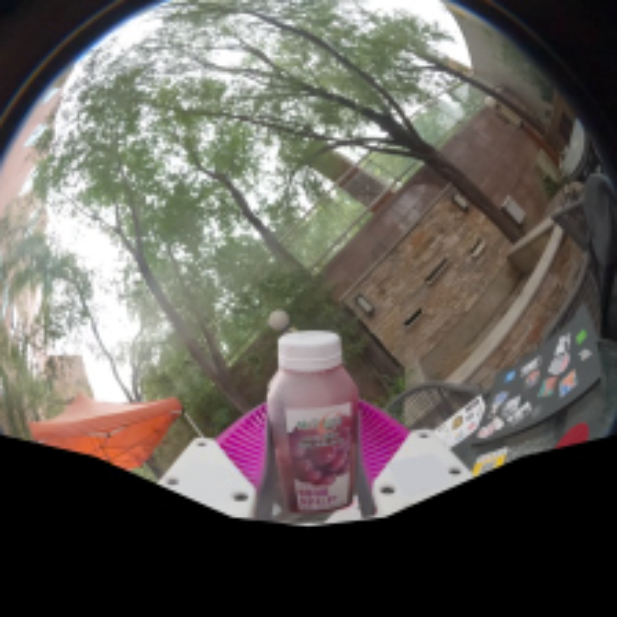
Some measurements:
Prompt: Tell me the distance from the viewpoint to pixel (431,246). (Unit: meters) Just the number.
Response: 3.14

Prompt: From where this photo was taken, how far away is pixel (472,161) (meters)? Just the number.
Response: 2.81

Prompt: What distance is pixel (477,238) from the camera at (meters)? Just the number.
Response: 2.89

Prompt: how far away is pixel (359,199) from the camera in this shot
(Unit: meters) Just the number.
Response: 3.35

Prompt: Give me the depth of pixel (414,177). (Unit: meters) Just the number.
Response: 3.20

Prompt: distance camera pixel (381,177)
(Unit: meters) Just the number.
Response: 3.31

